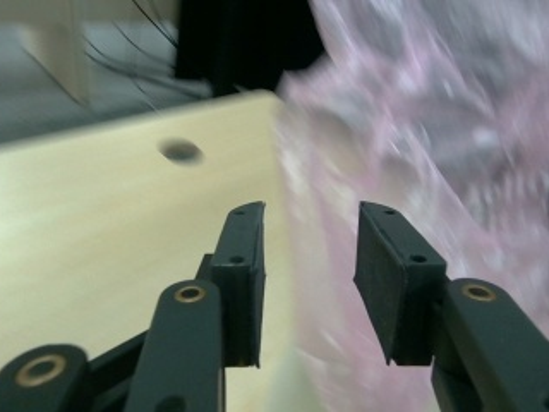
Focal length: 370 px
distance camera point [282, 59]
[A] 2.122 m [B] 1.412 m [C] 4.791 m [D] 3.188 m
B
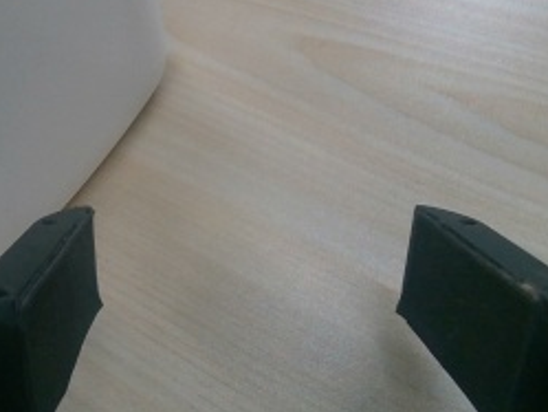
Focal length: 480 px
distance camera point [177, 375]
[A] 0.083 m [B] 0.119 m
B
